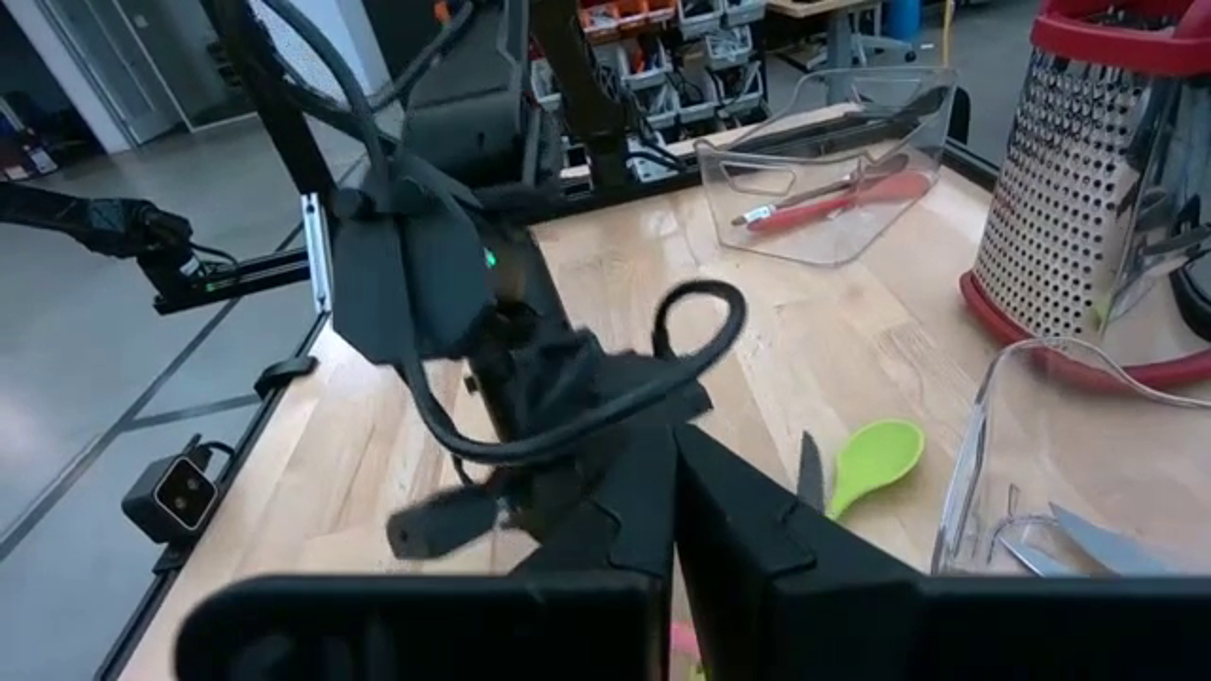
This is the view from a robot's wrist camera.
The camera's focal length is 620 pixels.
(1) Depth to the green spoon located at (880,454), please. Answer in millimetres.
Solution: 361 mm
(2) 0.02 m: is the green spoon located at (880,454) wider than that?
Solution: yep
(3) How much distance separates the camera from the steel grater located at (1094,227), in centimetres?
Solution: 34.0 cm
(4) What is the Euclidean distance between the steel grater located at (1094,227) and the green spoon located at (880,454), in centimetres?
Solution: 17.2 cm
